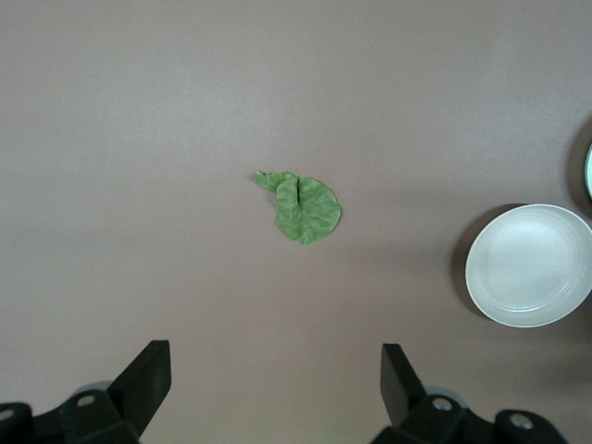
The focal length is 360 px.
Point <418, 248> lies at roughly 571 mm from the camera.
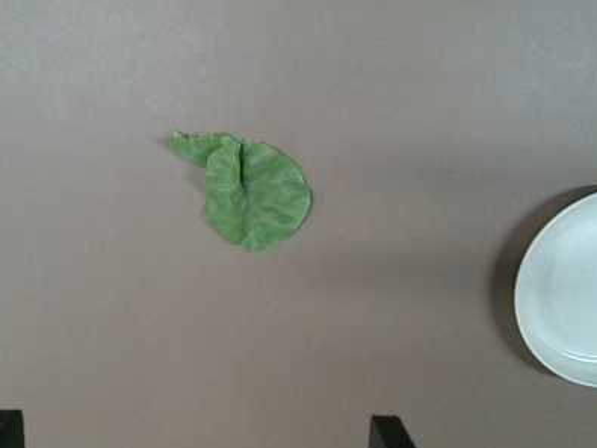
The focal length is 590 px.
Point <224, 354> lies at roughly 599 mm from the camera.
